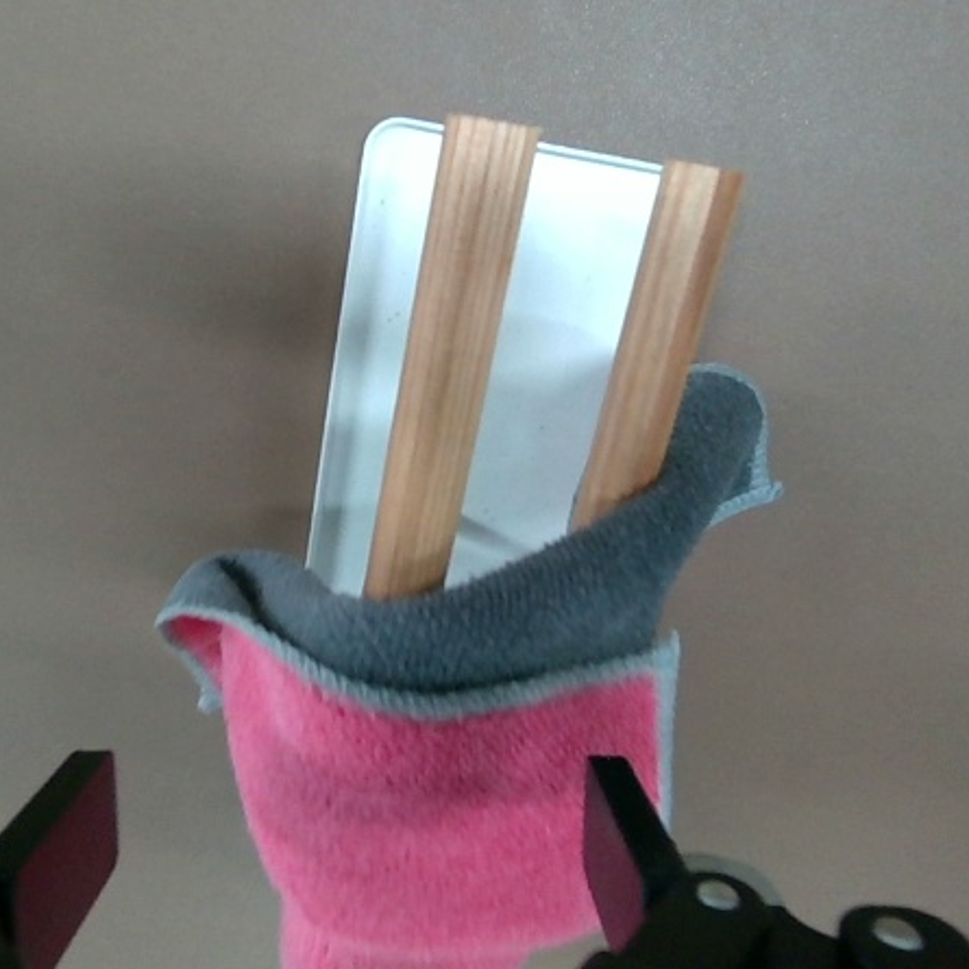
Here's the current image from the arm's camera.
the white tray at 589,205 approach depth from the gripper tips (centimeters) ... 9.1
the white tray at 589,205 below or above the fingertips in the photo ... above
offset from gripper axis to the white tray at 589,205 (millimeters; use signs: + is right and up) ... 63, 127
